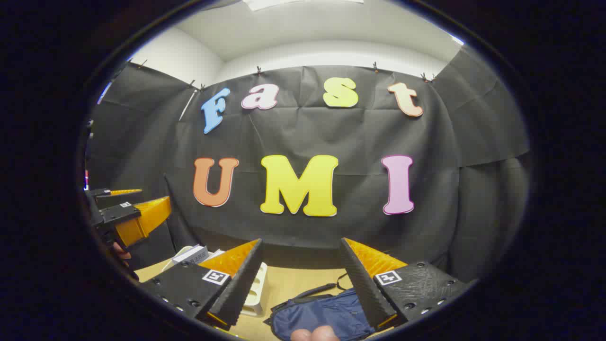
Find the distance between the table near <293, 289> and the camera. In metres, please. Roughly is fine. 0.55 m
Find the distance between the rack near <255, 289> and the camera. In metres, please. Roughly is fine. 0.35 m
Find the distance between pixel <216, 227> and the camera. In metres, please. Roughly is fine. 0.75 m
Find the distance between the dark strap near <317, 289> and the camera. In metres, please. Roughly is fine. 0.55 m
